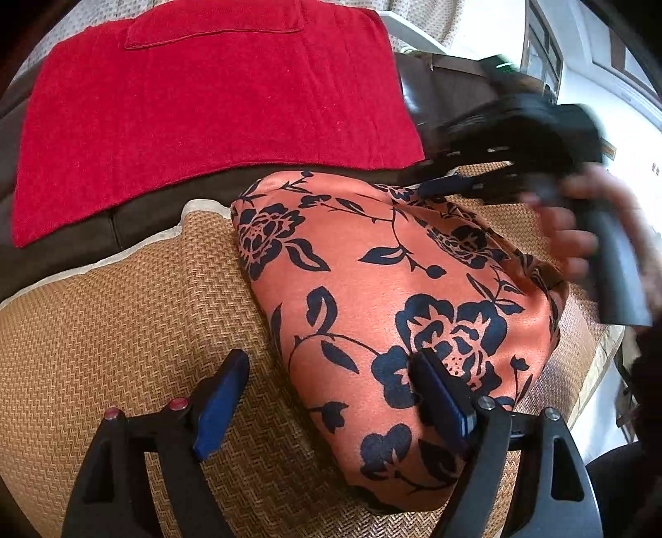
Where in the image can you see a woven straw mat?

(124, 331)

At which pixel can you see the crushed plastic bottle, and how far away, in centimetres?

There isn't a crushed plastic bottle in this view.

